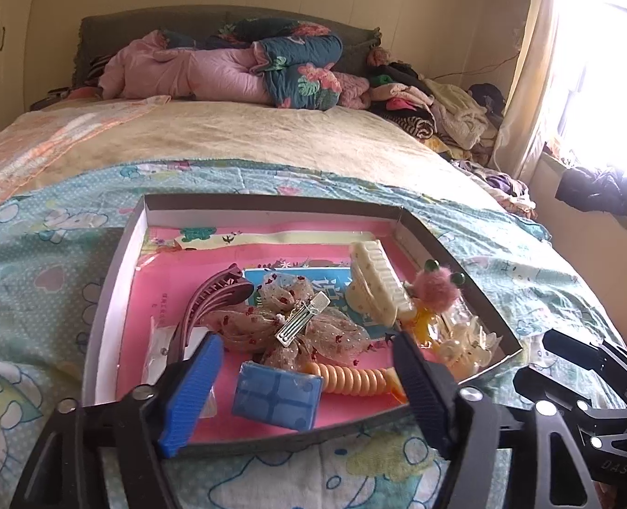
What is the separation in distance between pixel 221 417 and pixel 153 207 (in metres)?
0.21

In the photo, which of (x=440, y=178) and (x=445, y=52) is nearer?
(x=440, y=178)

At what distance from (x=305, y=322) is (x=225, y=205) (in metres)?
0.16

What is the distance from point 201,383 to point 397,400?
0.14 metres

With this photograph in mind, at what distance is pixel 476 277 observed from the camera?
0.31 metres

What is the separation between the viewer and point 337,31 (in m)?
1.56

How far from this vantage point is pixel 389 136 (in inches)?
37.97

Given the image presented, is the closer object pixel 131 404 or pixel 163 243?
pixel 131 404

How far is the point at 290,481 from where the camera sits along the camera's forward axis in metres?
0.12

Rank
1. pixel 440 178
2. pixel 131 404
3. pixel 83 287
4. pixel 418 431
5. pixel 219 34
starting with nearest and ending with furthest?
1. pixel 131 404
2. pixel 418 431
3. pixel 83 287
4. pixel 440 178
5. pixel 219 34

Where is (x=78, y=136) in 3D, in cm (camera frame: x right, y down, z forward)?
(-53.8, -28.2, 44.9)

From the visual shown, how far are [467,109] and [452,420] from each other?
1921mm

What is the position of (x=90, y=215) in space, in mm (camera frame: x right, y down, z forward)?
(-254, -48, 252)

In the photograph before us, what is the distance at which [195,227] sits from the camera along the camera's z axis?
0.899ft

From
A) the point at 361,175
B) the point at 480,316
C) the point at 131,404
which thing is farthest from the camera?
the point at 361,175

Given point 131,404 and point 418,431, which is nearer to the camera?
point 131,404

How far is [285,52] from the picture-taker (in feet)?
3.19

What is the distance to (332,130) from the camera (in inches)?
32.28

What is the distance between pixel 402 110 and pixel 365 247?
1577mm

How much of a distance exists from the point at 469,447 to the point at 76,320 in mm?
239

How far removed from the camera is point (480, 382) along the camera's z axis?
17.0 cm

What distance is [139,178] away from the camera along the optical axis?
335mm

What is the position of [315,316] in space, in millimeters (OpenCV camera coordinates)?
(1, 39, 181)
